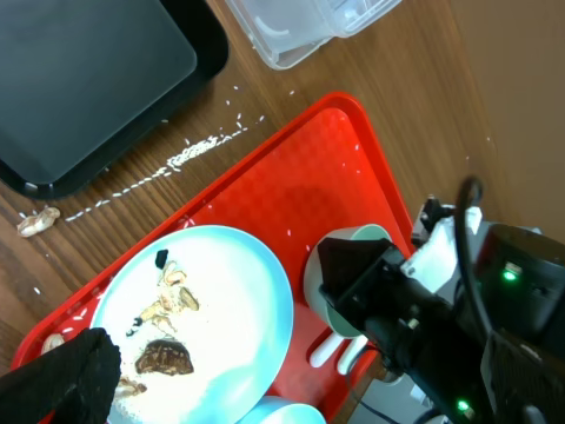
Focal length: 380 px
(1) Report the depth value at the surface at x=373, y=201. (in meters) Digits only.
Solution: 0.470
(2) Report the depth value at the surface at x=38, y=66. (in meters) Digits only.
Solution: 0.266
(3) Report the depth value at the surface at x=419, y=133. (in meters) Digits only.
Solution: 0.525
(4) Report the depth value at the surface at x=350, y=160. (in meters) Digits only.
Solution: 0.442
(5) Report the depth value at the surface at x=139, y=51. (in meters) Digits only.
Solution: 0.302
